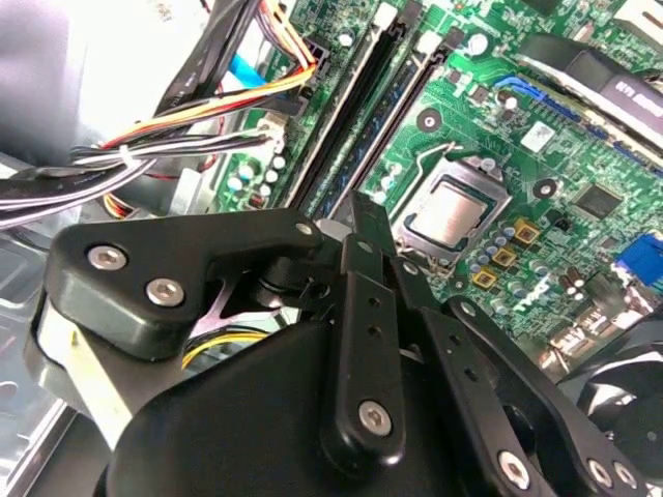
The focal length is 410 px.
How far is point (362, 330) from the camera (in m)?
0.083
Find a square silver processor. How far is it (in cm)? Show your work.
Location: (450, 214)
Edges: (434, 241), (463, 191)
Apparent size = √((463 − 434)² + (241 − 191)²) = 58 px
True size ≈ 3.2 cm
Distance = focal length × true size ÷ apparent size = 410 × 3.2 ÷ 58 = 22.6 cm
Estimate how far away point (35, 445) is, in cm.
17.5
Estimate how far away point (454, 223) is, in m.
0.226
